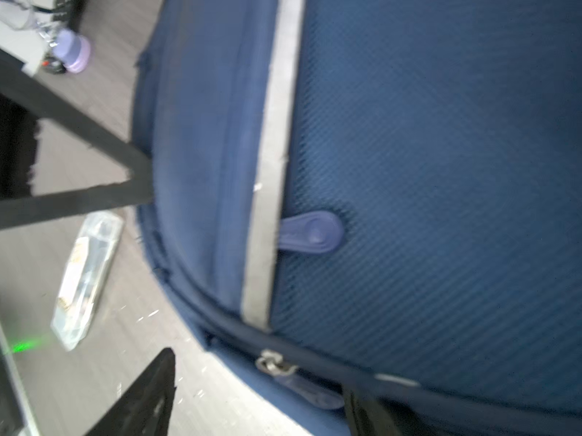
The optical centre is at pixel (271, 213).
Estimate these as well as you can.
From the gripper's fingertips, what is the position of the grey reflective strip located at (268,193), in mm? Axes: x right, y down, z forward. (4, -59, -10)
